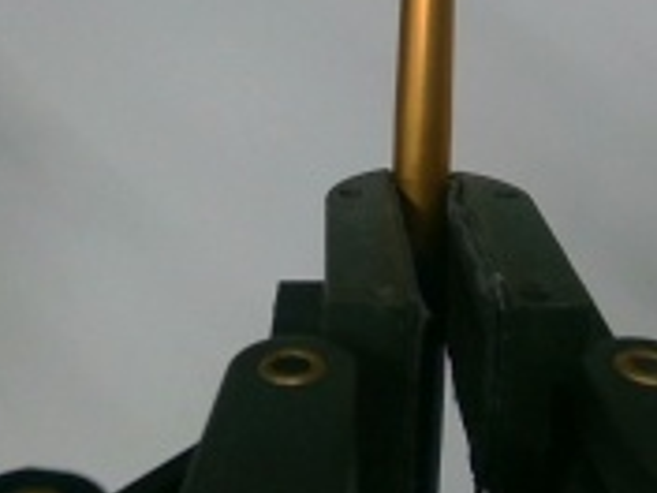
closer to camera: the brush located at [423, 61] or pixel [151, 420]?
the brush located at [423, 61]

Which one is more distant from the lens: pixel [401, 435] or pixel [162, 311]?
pixel [162, 311]

Could you figure out which of pixel [539, 364] and pixel [554, 102] is farther away?
pixel [554, 102]

what depth is pixel [143, 416] at
Give it in centimeters.
21.9 cm

